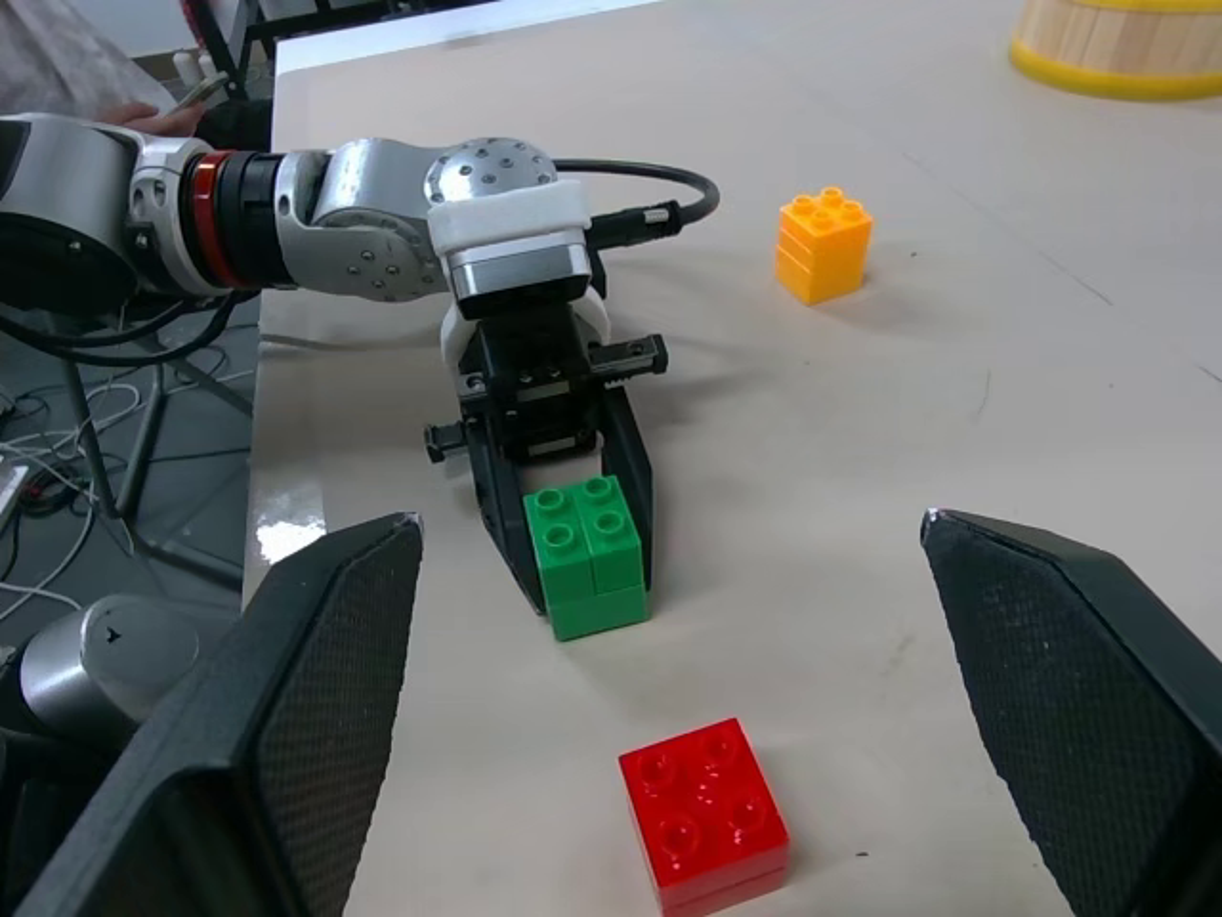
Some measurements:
- Camera-to-green cube at column 625, row 606 range? A rough figure will do.
- That's 9 inches.
- closer to camera: the orange-yellow cube at column 825, row 230 or the red cube at column 715, row 839?
- It's the red cube.
- Does the orange-yellow cube at column 825, row 230 stretch wider than 0.7 inches?
- Yes
